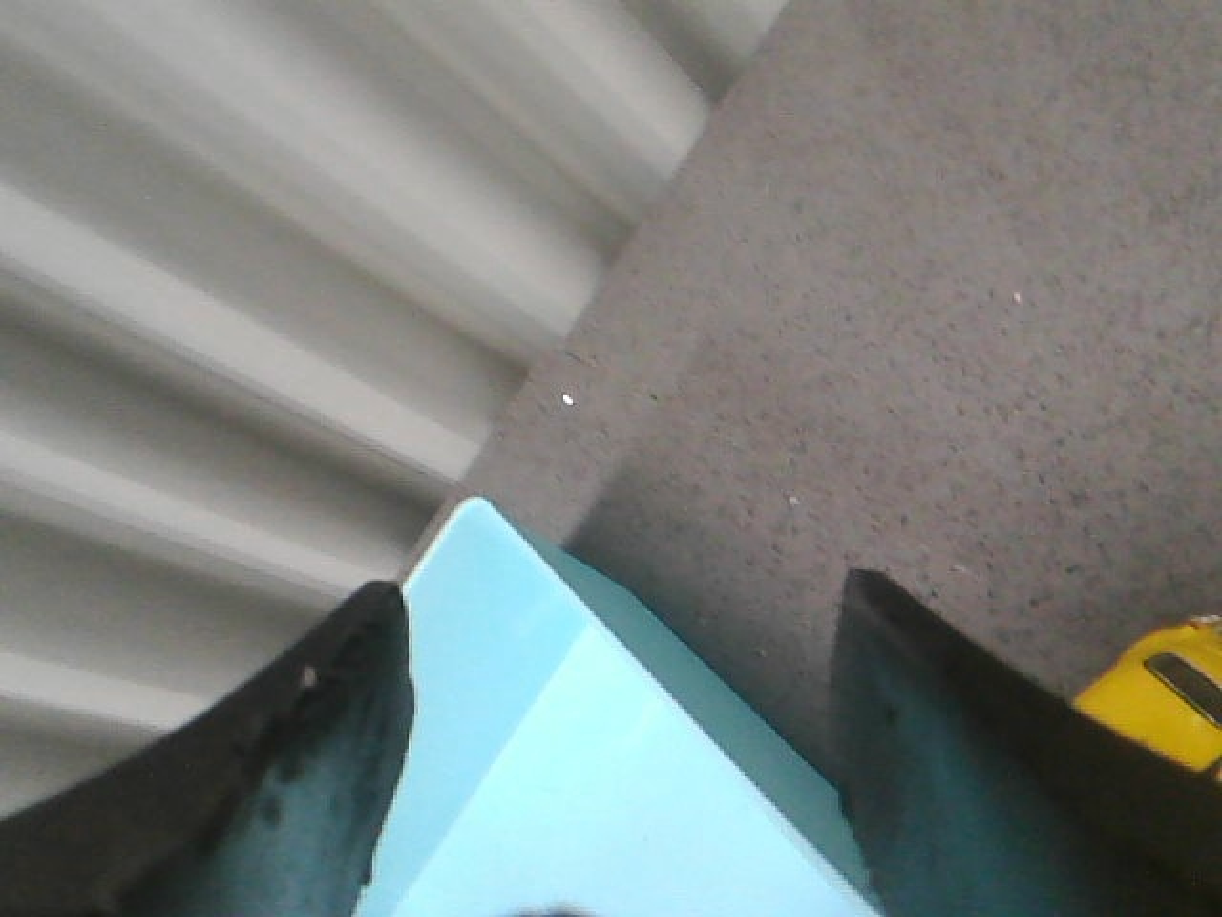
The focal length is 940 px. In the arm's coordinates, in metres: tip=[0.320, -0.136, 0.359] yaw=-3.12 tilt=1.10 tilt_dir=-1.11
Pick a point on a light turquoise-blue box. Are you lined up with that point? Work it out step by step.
Light turquoise-blue box: at (592, 774)
Spot straight below the gripper: (1126, 902)
Error right in the image ~ -0.200 m
Error up in the image ~ 0.061 m
Image right, in the arm's axes = (cos(yaw), sin(yaw)) = (cos(-3.12), sin(-3.12)) = (-1.000, -0.022)
Image up, in the arm's axes = (-sin(yaw), cos(yaw)) = (0.022, -1.000)
Move = error right * image right + error up * image up = -0.200 * (-1.000, -0.022) + 0.061 * (0.022, -1.000) = (0.201, -0.057) m
Target = tip + move = (0.320, -0.136) + (0.201, -0.057) = (0.521, -0.193) m
Distance to move = sqrt(0.201**2 + (-0.057)**2) = 0.209 m
Lined up (within 0.02 m)? 0.209 >= 0.02, so no
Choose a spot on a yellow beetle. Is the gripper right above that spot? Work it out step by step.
Yellow beetle: at (1159, 696)
Spot straight below the gripper: (1126, 902)
Error right in the image ~ 0.029 m
Error up in the image ~ 0.045 m
Image right, in the arm's axes = (cos(yaw), sin(yaw)) = (cos(-3.12), sin(-3.12)) = (-1.000, -0.022)
Image up, in the arm's axes = (-sin(yaw), cos(yaw)) = (0.022, -1.000)
Move = error right * image right + error up * image up = 0.029 * (-1.000, -0.022) + 0.045 * (0.022, -1.000) = (-0.028, -0.046) m
Target = tip + move = (0.320, -0.136) + (-0.028, -0.046) = (0.292, -0.182) m
Distance to move = sqrt((-0.028)**2 + (-0.046)**2) = 0.054 m
Lined up (within 0.02 m)? 0.054 >= 0.02, so no
